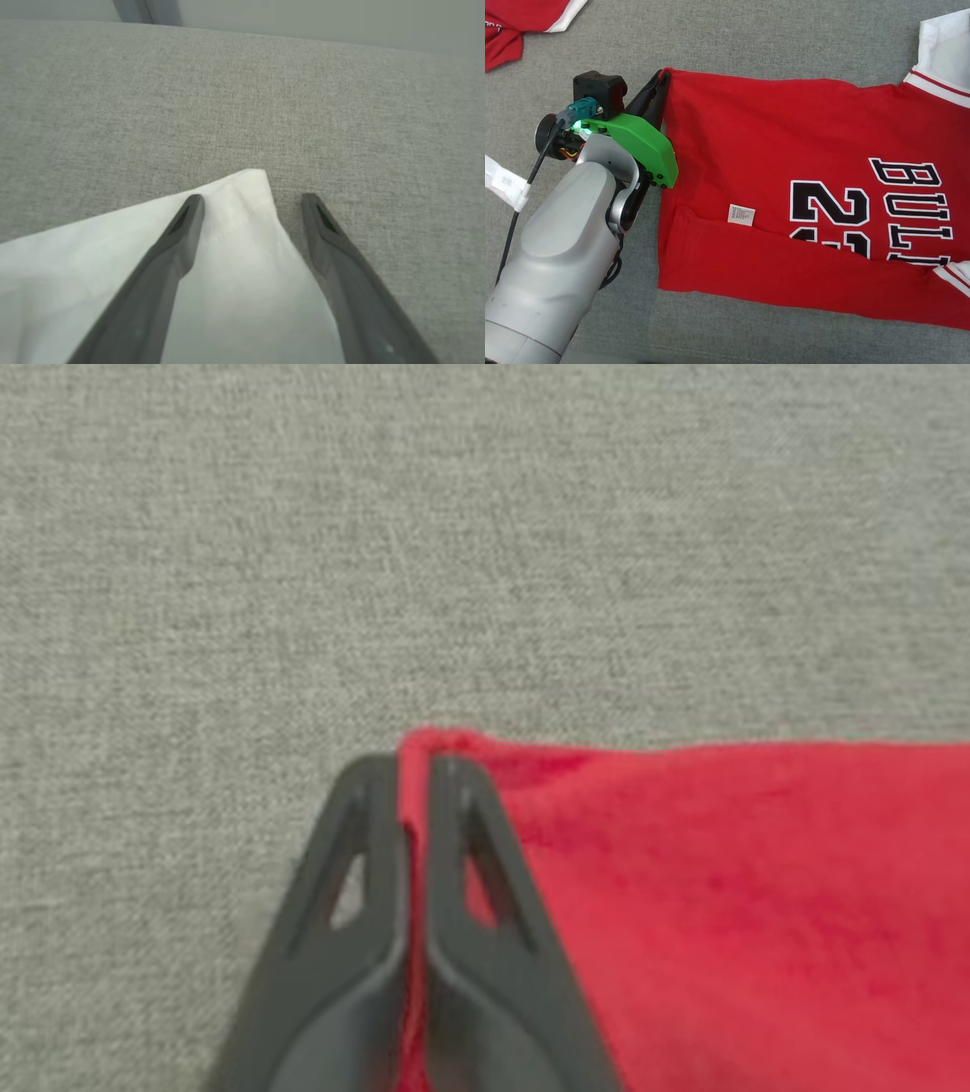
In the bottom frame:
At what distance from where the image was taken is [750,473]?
187 millimetres

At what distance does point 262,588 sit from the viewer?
15.5 cm

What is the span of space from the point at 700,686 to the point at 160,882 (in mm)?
79

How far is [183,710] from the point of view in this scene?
0.141 metres

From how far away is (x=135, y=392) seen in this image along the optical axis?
0.580 feet

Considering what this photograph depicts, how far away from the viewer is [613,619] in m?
0.162

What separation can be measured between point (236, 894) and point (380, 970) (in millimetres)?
53

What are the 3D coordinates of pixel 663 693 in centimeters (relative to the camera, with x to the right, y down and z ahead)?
(2.5, -0.5, 15.5)

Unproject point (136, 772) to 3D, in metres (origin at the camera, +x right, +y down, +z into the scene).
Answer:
(-0.044, 0.006, 0.135)

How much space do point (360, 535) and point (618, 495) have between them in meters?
0.043

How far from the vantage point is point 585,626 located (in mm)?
160

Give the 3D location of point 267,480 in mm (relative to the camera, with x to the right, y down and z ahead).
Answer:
(-34, -39, 169)

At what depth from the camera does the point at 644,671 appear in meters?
0.157

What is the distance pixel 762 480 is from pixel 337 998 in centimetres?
13.7

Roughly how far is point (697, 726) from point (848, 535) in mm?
51

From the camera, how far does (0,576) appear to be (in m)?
0.149

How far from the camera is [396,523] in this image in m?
0.167
